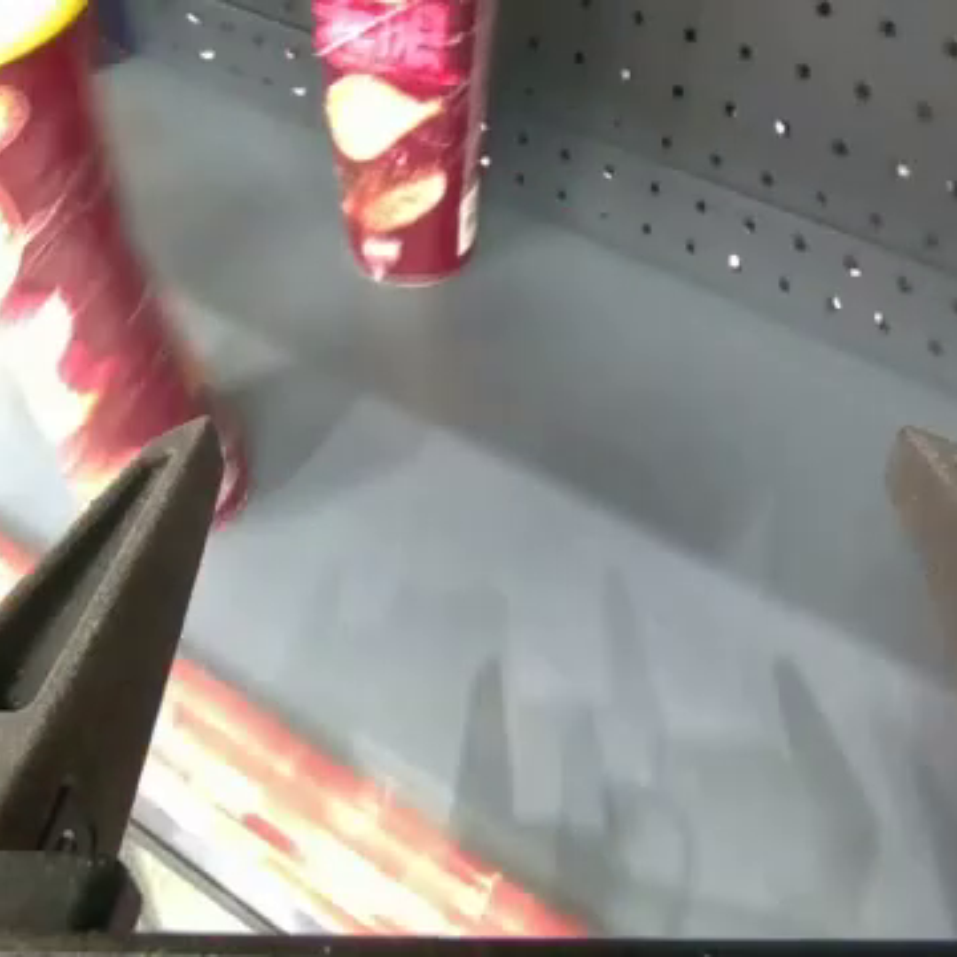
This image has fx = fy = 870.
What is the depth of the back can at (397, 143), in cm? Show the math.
Real span ~ 6.8 cm
Edges: (333, 143), (482, 143)
Span in pixels = 482 - 333 = 149 px
Depth = focal length * real span / span in pixels = 870 * 6.8 / 149 = 39.7 cm
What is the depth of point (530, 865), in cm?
29.6
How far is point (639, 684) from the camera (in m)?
0.337
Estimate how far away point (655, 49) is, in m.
0.379
